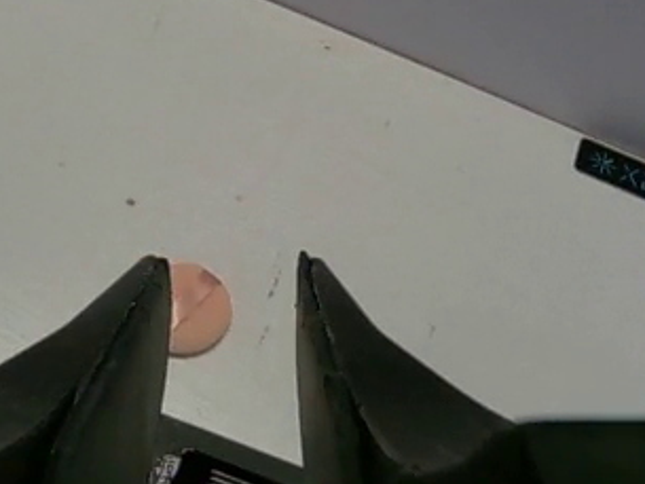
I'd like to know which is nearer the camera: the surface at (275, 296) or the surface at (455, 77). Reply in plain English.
The surface at (275, 296) is in front.
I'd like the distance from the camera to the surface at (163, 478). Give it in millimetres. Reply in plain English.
Maybe 345 mm.
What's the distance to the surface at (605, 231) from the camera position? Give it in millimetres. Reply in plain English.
611 mm or so.
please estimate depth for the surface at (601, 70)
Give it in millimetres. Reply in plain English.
The depth is 596 mm.
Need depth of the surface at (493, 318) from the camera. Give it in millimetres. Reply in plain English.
Around 560 mm.
